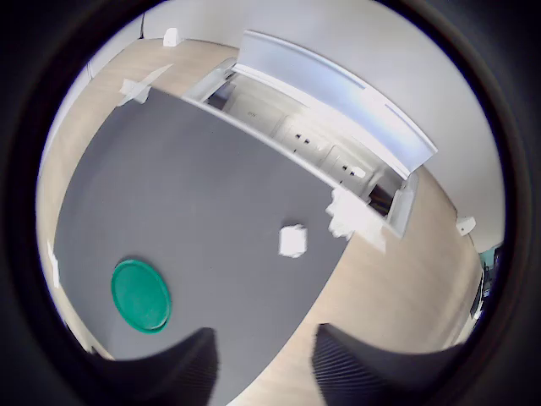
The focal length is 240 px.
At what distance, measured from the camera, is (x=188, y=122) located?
25.5cm

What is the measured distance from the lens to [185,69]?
0.275m

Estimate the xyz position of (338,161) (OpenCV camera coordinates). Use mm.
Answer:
(107, -78, 374)

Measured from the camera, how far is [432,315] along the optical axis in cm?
25.1

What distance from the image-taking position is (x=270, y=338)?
0.216m

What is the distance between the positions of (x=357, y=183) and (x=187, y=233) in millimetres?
280

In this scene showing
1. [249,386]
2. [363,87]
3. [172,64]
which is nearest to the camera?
[249,386]

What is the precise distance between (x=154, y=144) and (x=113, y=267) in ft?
0.521

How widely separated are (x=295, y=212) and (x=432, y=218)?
230 millimetres

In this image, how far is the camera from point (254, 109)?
14.60 inches

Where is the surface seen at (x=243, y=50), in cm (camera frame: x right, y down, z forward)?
(-4.2, -23.0, 25.8)

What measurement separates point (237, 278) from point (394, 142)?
0.259 metres

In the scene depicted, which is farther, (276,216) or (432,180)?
(432,180)

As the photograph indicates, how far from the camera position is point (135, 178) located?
230 millimetres

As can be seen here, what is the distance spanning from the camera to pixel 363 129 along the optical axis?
0.944 feet

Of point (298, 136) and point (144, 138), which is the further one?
point (298, 136)

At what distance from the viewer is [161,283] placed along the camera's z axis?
20.9 cm

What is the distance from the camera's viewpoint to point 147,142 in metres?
0.242

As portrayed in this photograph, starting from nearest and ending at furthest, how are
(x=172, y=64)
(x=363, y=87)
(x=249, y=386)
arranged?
(x=249, y=386), (x=363, y=87), (x=172, y=64)

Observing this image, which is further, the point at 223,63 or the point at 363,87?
the point at 223,63

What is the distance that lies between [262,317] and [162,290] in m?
0.107

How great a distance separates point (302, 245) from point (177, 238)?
0.127 metres

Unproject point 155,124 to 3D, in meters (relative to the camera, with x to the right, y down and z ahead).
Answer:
(-0.151, -0.109, 0.248)
